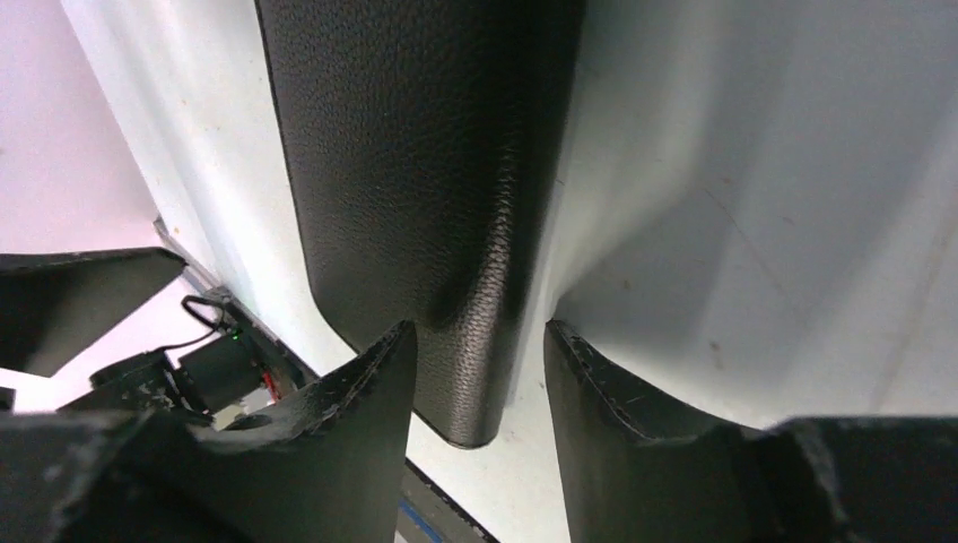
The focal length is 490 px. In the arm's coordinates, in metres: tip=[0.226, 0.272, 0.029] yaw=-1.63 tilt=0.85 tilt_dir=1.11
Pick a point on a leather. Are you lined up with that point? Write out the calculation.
Leather: at (420, 85)
Going straight down, the gripper lands at: (481, 329)
Offset right in the image ≈ -0.014 m
Offset up in the image ≈ 0.070 m
Image right, in the arm's axes = (cos(yaw), sin(yaw)) = (cos(-1.63), sin(-1.63)) = (-0.059, -0.998)
Image up, in the arm's axes = (-sin(yaw), cos(yaw)) = (0.998, -0.059)
Move = offset right * image right + offset up * image up = -0.014 * (-0.059, -0.998) + 0.070 * (0.998, -0.059) = (0.071, 0.010) m
New position = tip + move = (0.226, 0.272) + (0.071, 0.010) = (0.297, 0.282) m
Distance to move = sqrt(0.071^2 + 0.010^2) = 0.072 m
Lined up (within 0.02 m)? 0.072 >= 0.02, so no
